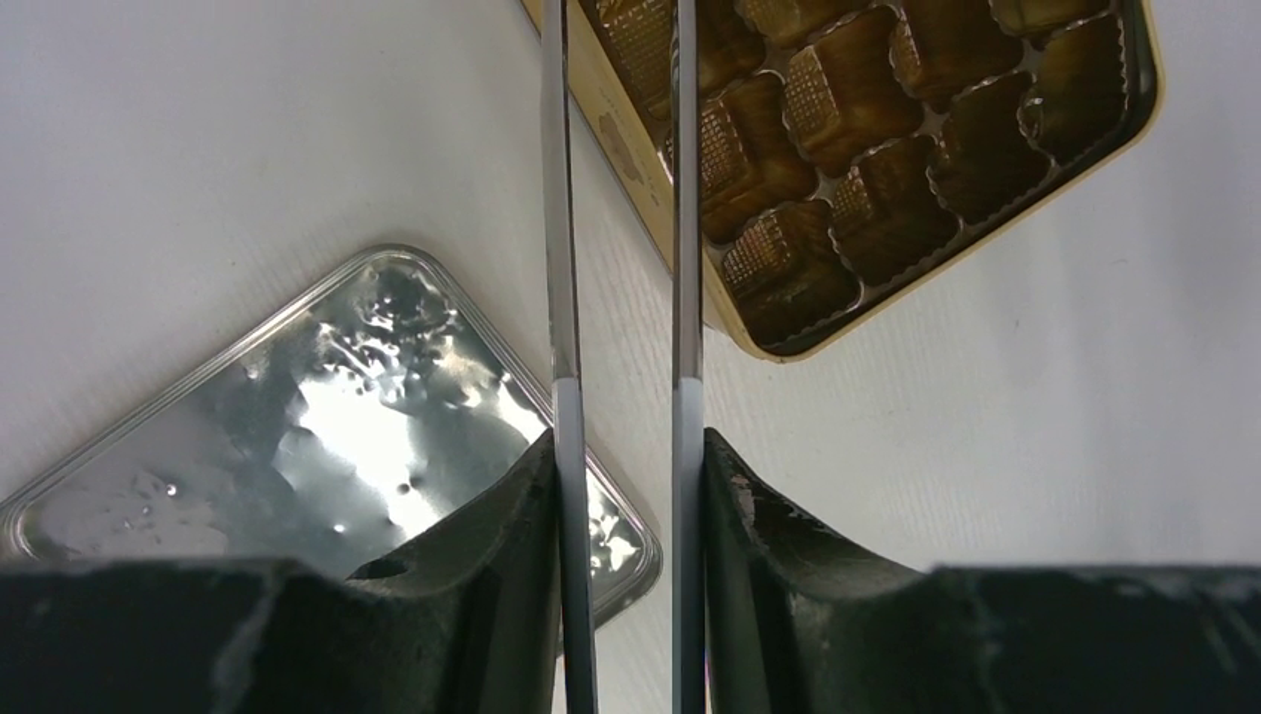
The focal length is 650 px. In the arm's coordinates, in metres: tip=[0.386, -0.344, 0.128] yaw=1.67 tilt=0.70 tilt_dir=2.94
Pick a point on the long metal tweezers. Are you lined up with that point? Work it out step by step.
Long metal tweezers: pixel (580, 662)
Where the gripper would land, going straight down: (567, 346)
Gap right in the picture ≈ -0.019 m, ignoring height (the point only appears right of the landing spot because of the viewpoint)
Gap up in the picture ≈ -0.028 m
Picture right, in the arm's axes = (cos(yaw), sin(yaw)) = (cos(1.67), sin(1.67)) = (-0.099, 0.995)
Picture up, in the arm's axes = (-sin(yaw), cos(yaw)) = (-0.995, -0.099)
Move = gap right * picture right + gap up * picture up = -0.019 * (-0.099, 0.995) + (-0.028) * (-0.995, -0.099) = (0.030, -0.016) m
Target = tip + move = (0.386, -0.344) + (0.030, -0.016) = (0.416, -0.360) m
Distance to move = sqrt(0.030^2 + (-0.016)^2) = 0.034 m
Lined up (within 0.02 m)? 0.034 >= 0.02, so no
